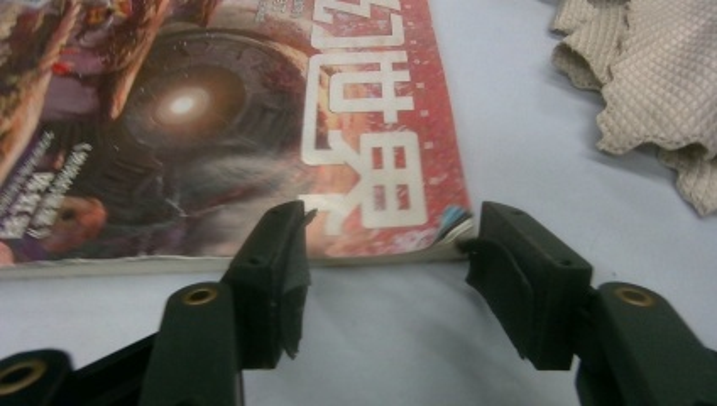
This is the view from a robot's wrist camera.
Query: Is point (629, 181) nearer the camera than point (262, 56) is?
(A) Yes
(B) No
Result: A
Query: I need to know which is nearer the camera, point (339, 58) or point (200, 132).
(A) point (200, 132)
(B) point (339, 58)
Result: A
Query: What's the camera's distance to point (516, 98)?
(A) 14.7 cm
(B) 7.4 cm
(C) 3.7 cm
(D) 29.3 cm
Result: A
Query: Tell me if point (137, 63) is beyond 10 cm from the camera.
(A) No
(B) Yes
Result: B
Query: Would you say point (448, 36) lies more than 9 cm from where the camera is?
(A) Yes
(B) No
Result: A
